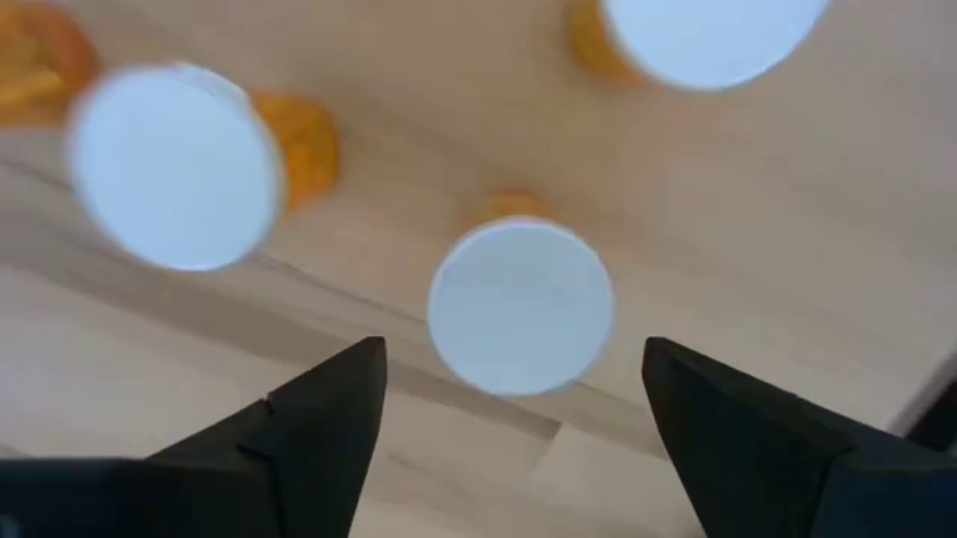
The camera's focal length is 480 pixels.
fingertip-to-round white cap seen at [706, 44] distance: 0.076m
